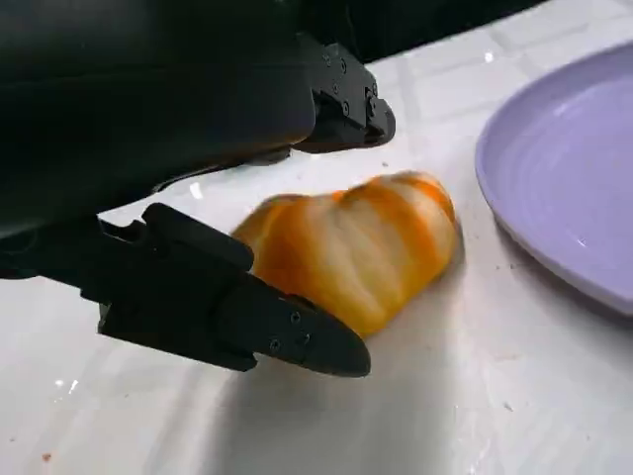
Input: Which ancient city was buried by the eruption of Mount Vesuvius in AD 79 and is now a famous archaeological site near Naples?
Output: The city was Pompeii.
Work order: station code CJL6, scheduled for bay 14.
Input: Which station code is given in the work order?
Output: CJL6
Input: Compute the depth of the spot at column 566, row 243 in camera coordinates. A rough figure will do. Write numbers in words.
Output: One hundred fifty-five millimetres
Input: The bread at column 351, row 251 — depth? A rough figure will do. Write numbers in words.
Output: One hundred forty millimetres
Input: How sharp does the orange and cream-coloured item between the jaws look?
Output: It looks soft and slightly blurred, with little fine detail.
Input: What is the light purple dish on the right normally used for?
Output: Serving food
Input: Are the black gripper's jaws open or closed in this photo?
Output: Open
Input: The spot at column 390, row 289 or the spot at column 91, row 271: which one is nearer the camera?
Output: The spot at column 91, row 271
